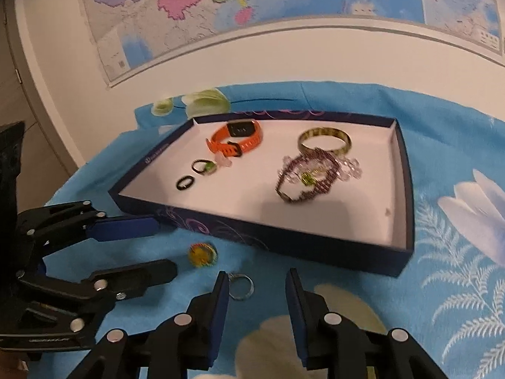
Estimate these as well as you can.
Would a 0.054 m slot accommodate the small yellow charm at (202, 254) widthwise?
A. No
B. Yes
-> B
